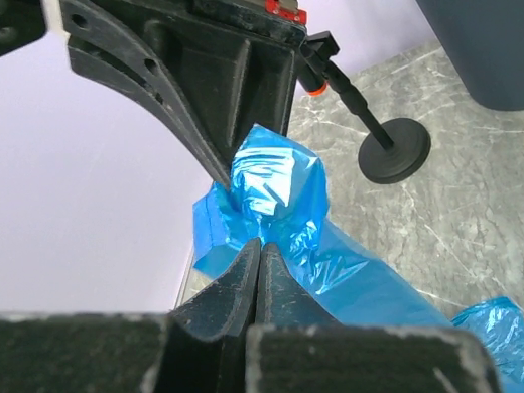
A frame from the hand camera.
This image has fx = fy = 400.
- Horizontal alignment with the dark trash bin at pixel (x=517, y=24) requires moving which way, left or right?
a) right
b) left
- a
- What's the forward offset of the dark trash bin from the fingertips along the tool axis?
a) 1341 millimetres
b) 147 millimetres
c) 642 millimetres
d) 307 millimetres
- d
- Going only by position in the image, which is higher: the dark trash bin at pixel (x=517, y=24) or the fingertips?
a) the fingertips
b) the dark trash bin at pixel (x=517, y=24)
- b
